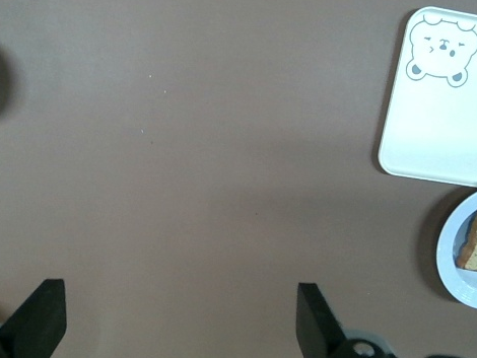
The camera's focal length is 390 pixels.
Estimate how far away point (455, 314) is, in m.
0.69
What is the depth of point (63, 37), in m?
0.58
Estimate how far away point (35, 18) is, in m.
0.58
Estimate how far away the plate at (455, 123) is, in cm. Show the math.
True size ≈ 26.9 cm
Opposite edges: (451, 183), (475, 15)
Size in pixels = √((475 − 451)² + (183 − 15)²) = 170 px
Distance = focal length × true size / size in pixels = 390 × 26.9 / 170 = 61.7 cm
